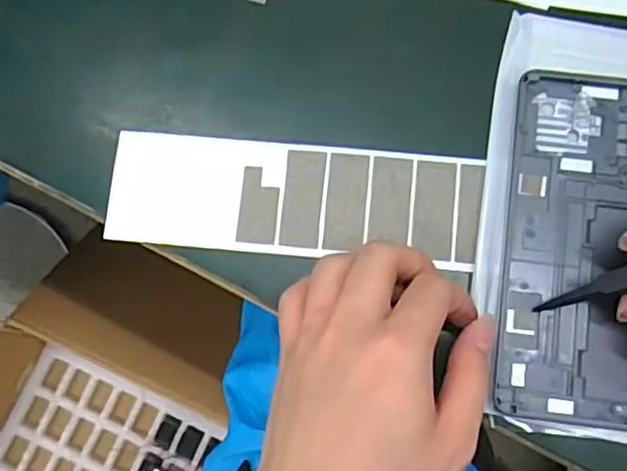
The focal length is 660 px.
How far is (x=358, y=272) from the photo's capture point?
0.28m

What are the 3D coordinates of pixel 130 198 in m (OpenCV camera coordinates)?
(-0.093, -0.019, 0.335)

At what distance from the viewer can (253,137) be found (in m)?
0.34

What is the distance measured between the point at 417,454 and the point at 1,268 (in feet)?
3.16

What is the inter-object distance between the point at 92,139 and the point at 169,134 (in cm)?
4.0

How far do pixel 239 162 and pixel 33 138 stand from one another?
0.362 ft

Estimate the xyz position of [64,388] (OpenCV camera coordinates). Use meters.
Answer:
(-0.339, 0.209, 0.891)

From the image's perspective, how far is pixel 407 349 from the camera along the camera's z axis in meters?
0.25

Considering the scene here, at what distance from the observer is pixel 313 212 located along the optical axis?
0.33 metres

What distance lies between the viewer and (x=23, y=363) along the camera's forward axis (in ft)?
2.86

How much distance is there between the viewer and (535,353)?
12.16 inches

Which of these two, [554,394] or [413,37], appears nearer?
[554,394]

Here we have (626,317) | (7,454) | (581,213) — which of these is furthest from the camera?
(7,454)

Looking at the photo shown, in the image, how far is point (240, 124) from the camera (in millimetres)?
342

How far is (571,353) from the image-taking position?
309mm

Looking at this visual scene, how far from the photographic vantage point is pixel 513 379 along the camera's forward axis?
30.7 centimetres

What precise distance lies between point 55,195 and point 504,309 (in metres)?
0.23

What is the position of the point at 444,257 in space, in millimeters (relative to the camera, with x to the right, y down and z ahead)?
(64, 11, 323)

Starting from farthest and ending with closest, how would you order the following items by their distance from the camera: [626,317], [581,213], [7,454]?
[7,454], [581,213], [626,317]

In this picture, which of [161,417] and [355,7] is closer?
[355,7]

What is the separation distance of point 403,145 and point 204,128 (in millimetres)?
104

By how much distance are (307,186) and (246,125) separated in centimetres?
4.6
